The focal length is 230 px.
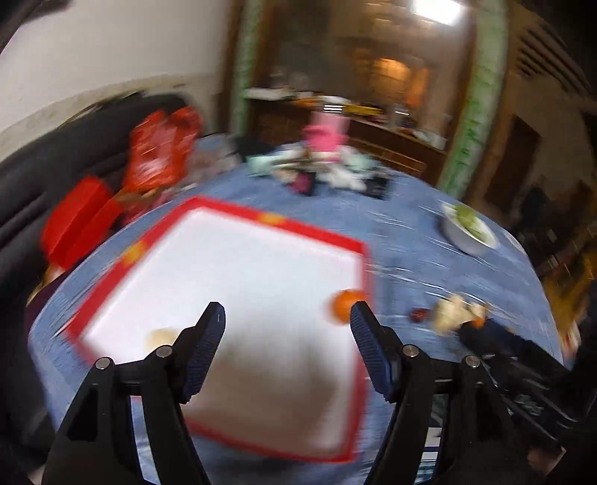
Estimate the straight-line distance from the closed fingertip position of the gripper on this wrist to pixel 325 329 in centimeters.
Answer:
10.7

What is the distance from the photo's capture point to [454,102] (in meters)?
0.86

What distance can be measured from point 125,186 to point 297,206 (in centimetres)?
71.9

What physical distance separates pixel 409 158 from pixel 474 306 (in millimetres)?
1041

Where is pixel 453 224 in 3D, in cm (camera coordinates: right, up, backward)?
(33.6, 4.1, -37.6)

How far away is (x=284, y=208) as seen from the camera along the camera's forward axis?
38.1cm

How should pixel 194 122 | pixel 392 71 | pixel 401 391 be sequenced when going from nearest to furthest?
1. pixel 401 391
2. pixel 194 122
3. pixel 392 71

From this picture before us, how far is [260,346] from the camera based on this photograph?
0.631 ft

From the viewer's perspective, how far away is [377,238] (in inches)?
13.93

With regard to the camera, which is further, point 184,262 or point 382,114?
point 382,114

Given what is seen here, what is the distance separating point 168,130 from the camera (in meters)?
0.70

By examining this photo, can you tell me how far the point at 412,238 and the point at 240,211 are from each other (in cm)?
29.9

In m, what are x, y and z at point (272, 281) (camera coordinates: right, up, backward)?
(-0.017, -0.041, -0.255)

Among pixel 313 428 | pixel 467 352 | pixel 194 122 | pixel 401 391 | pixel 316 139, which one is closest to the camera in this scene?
pixel 401 391

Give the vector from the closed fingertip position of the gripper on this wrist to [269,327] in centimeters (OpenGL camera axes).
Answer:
(-1.7, -4.4, -7.9)

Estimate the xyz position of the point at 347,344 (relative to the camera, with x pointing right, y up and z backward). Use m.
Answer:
(0.059, -0.098, -0.206)

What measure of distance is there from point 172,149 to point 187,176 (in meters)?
0.15

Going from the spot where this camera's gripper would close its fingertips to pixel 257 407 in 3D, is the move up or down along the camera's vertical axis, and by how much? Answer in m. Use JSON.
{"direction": "down", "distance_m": 0.095}

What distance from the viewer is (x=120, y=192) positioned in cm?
69.6

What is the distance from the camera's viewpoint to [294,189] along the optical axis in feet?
1.41

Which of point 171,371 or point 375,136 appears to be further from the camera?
point 375,136

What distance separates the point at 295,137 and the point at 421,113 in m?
0.78

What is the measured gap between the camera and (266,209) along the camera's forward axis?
36.8 cm

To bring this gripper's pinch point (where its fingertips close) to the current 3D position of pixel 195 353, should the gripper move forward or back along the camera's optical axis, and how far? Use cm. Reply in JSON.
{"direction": "back", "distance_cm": 5.6}

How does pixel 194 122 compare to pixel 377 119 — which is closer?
pixel 194 122

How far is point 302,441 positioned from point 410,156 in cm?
128.7

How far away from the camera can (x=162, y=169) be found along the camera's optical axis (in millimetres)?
722
